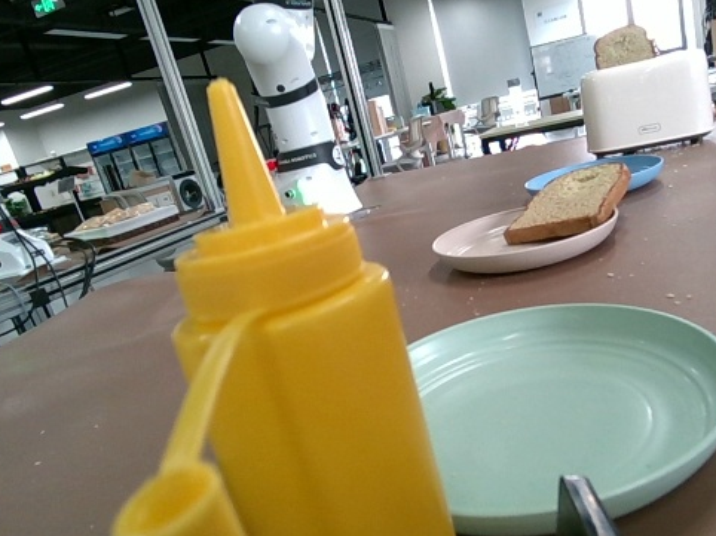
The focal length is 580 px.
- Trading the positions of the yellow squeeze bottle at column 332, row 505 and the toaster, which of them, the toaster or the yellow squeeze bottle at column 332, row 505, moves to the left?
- the toaster
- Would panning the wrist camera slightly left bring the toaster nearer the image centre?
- no
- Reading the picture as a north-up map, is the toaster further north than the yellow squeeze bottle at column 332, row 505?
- yes
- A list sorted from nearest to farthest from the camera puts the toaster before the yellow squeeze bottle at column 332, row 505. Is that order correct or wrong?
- wrong
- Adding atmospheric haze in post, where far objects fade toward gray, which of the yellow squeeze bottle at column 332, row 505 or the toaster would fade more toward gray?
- the toaster
